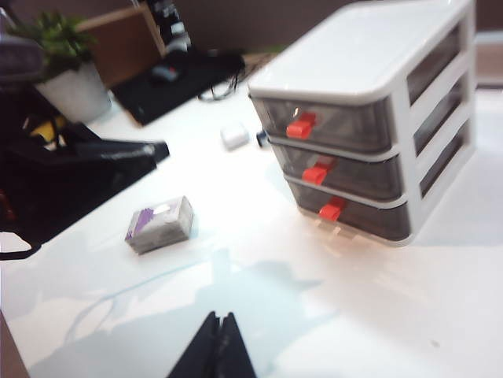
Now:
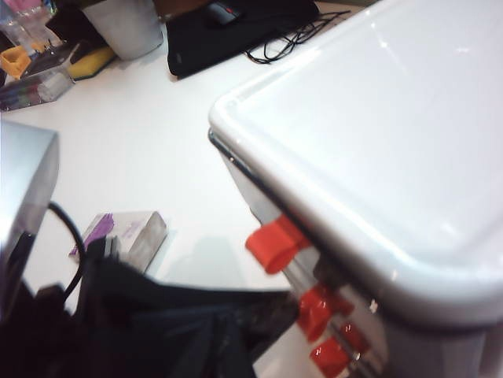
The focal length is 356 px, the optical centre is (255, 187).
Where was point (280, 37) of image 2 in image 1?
[222, 81]
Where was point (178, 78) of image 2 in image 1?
[143, 125]
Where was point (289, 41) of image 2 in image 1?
[230, 82]
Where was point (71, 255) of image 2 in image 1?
[130, 237]
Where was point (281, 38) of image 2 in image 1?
[223, 81]
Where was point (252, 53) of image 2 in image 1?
[203, 94]
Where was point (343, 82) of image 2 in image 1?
[316, 57]
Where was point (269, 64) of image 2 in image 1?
[219, 100]
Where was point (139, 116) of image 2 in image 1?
hidden
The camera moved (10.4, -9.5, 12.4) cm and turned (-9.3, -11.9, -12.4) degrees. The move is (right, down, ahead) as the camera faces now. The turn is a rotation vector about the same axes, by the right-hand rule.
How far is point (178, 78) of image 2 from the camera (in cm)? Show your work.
Same point in image 1: (143, 125)
Lens distortion: small
Corrected for the turn = (143, 125) rotated by (9.3, 11.9, 12.4) degrees = (239, 52)
Disparity in x = 239 - 178 = 61 px
Pixels from centre = 239 - 255 = -16 px
Depth = (focal length * move right - pixels from centre * move ahead) / disparity = (356 * 10.4 - (-16) * 12.4) / 61 = (3702.4 - (-198.4)) / 61 = 3900.8 / 61 = 63.9 cm
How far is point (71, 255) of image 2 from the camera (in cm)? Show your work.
Same point in image 1: (130, 237)
Lens distortion: small
Corrected for the turn = (130, 237) rotated by (9.3, 11.9, 12.4) degrees = (207, 159)
Disparity in x = 207 - 71 = 136 px
Pixels from centre = 207 - 255 = -48 px
Depth = (focal length * move right - pixels from centre * move ahead) / disparity = (356 * 10.4 - (-48) * 12.4) / 136 = (3702.4 - (-595.2)) / 136 = 4297.6 / 136 = 31.6 cm
